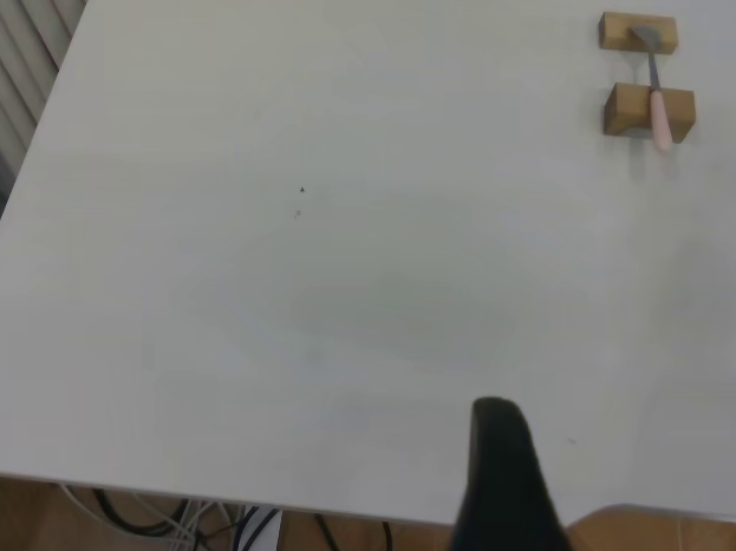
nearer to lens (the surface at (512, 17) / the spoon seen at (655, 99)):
The spoon seen at (655, 99)
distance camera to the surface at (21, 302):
509 millimeters
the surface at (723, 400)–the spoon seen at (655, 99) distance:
229 millimeters
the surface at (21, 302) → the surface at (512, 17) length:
457 millimeters
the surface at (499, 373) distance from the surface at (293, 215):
191 millimeters
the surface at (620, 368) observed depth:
488 millimeters
